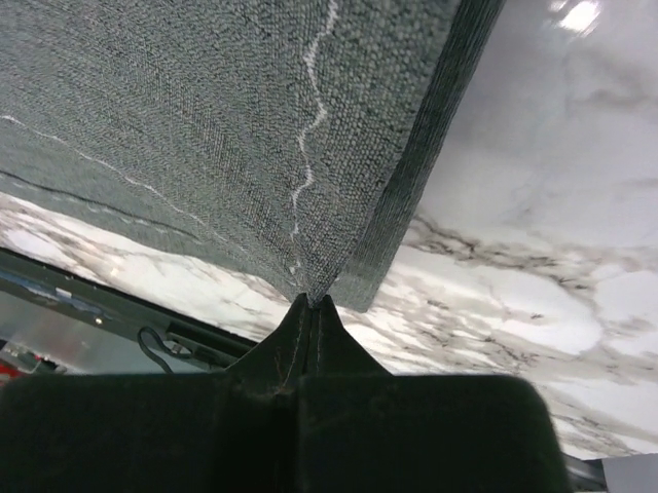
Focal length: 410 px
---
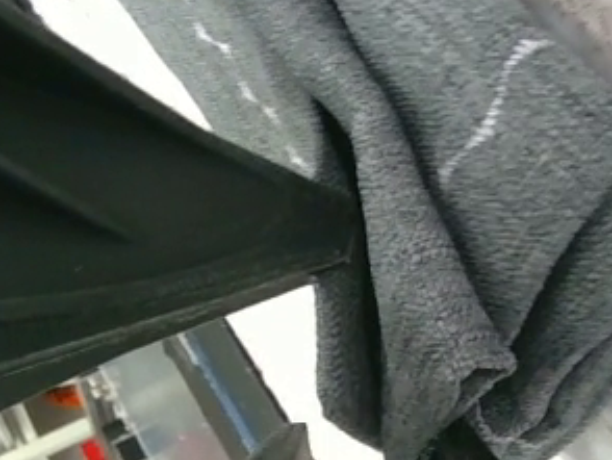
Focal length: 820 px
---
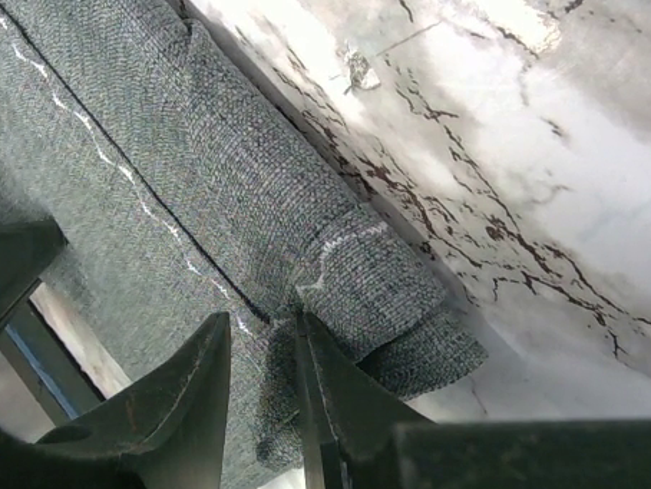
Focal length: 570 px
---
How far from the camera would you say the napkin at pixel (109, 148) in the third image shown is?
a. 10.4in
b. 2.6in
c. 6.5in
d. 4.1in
c.
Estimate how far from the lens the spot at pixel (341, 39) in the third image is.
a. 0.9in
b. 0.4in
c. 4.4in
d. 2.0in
c.
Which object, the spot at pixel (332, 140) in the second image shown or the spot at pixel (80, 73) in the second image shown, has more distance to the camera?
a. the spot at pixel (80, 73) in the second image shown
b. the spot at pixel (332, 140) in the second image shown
b.
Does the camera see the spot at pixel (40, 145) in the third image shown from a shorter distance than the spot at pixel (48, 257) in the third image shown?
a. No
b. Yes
b.
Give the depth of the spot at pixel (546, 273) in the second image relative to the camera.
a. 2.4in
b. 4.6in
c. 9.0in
b.
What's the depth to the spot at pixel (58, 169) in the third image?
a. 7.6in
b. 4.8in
a.
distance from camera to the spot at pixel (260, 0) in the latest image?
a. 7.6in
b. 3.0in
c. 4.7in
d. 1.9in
c.
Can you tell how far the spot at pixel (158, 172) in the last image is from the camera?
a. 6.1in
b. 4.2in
a.
